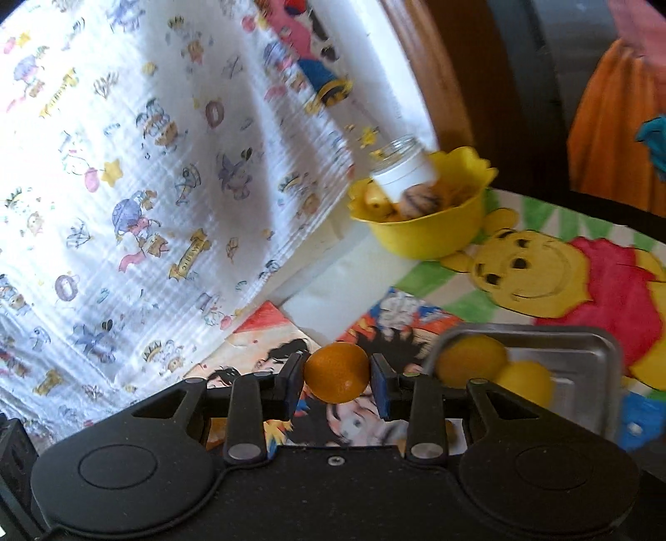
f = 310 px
> Depth reading at point 241,332?
[A] 894 mm
[B] 256 mm
[C] 479 mm
[C]
> Say which is more distant from the camera: point 453,170 or point 286,43.
[A] point 286,43
[B] point 453,170
[B]
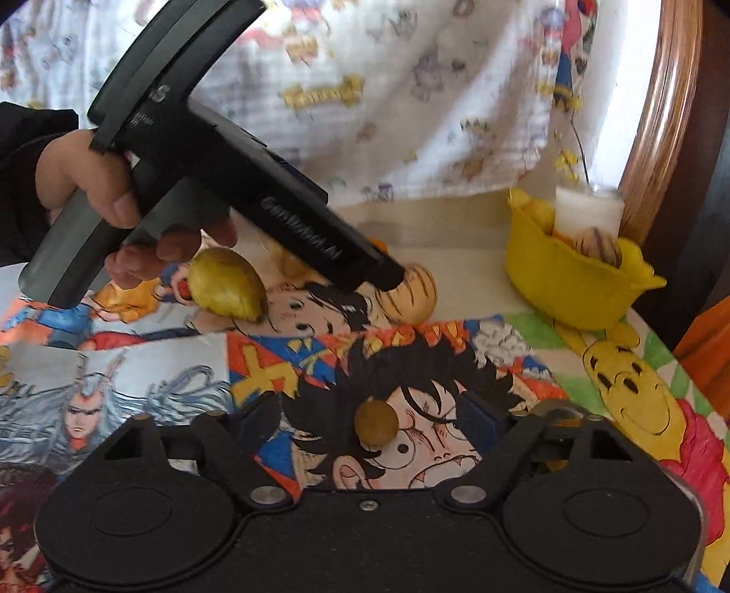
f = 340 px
> Depth reading at point 399,147?
[A] 540 mm
[B] 322 mm
[B]
> Say which is more distant from the camera: point 126,292 or point 311,499.
[A] point 311,499
[B] point 126,292
[B]
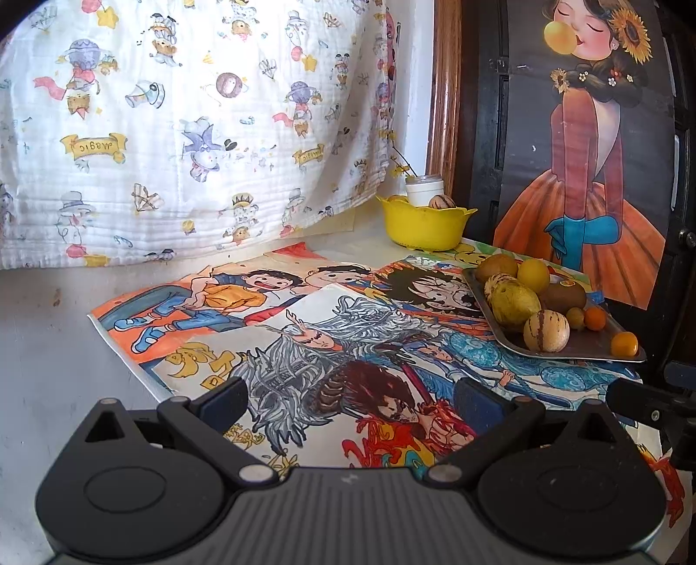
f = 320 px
> Depth reading at point 598,115?
[A] 633 mm
[B] 1301 mm
[C] 308 mm
[D] 2673 mm
[A]
> Say which is more distant from the camera: point 162,281 or point 264,351.
[A] point 162,281
[B] point 264,351
[A]
